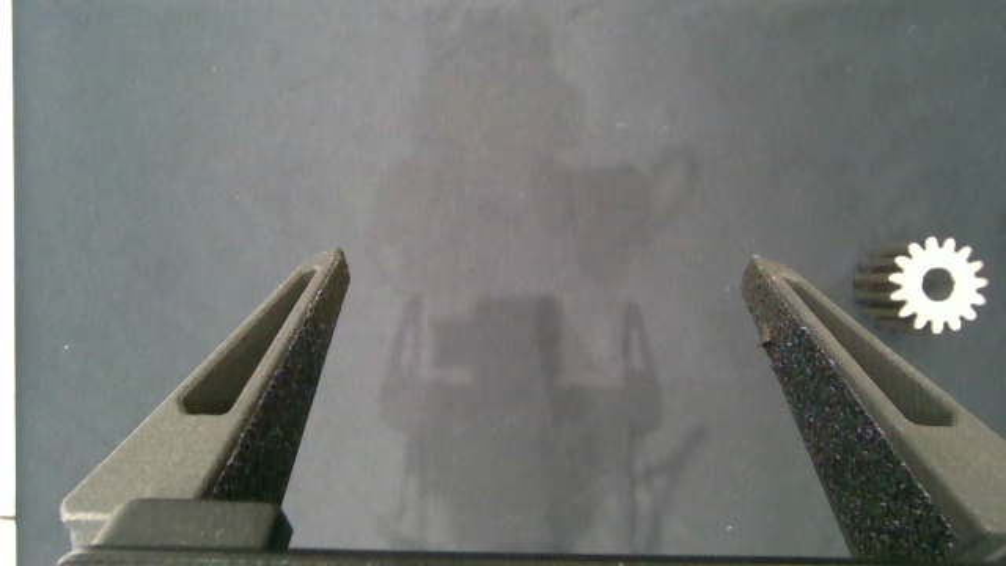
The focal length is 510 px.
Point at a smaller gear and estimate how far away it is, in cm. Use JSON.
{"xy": [920, 282], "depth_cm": 22.4}
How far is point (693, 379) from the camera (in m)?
0.25
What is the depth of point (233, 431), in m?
0.07
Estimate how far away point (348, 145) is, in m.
0.25
